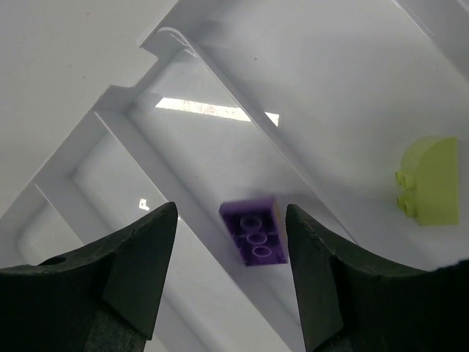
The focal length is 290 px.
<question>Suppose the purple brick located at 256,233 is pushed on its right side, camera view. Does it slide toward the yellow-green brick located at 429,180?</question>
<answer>No</answer>
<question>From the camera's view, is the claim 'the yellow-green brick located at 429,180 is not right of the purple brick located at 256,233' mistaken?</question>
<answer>Yes</answer>
